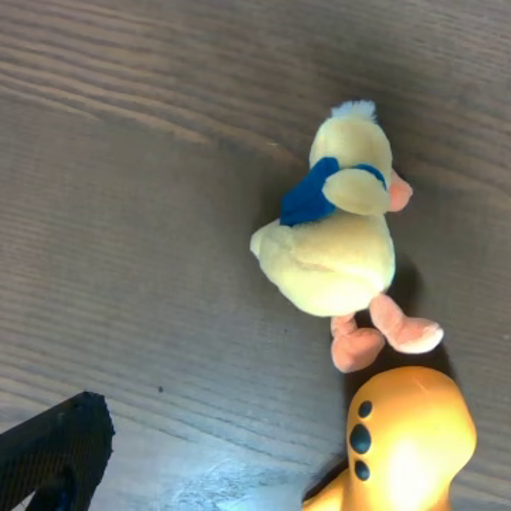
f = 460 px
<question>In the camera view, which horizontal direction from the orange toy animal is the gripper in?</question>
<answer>left</answer>
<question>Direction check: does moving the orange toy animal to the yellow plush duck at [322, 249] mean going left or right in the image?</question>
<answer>left</answer>
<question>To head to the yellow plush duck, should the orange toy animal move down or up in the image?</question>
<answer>up</answer>
